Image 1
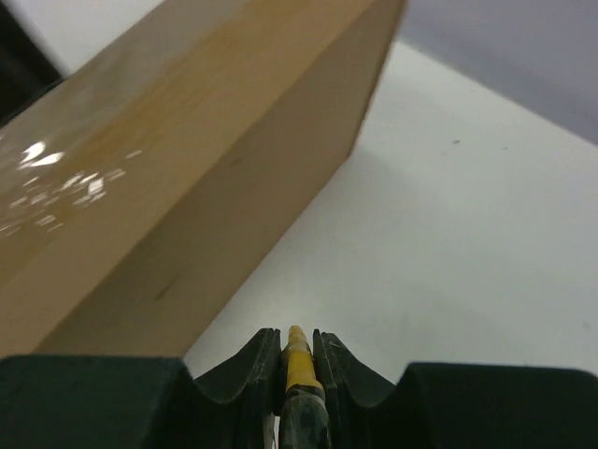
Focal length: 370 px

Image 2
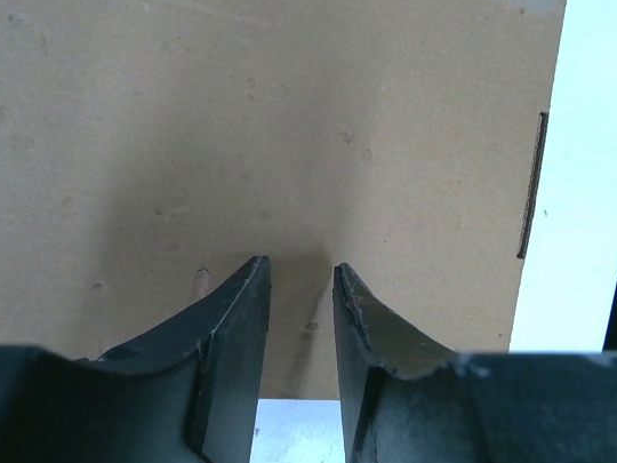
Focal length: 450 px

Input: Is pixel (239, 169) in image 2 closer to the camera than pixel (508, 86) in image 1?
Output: yes
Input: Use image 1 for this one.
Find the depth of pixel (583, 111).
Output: 350 mm
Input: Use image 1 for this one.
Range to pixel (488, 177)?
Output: 321 mm
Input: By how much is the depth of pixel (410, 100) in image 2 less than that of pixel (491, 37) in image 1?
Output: 181 mm
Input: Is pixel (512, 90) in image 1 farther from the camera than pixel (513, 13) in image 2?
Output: yes
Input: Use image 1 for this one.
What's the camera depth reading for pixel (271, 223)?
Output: 237 mm
